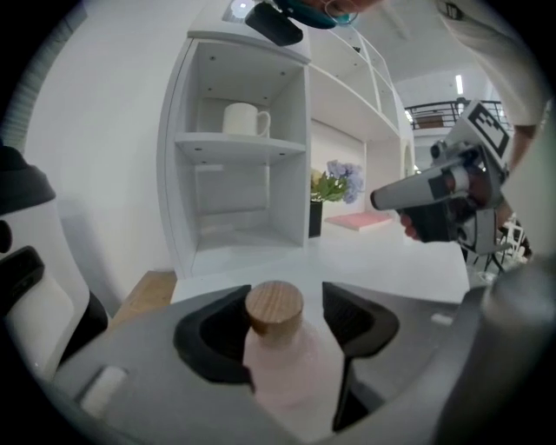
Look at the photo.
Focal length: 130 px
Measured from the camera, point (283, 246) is 32.9 centimetres away.
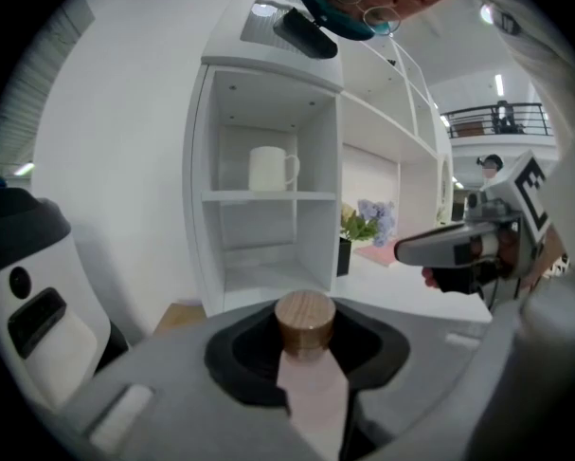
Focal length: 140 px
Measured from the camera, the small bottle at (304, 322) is 7.5 centimetres away.
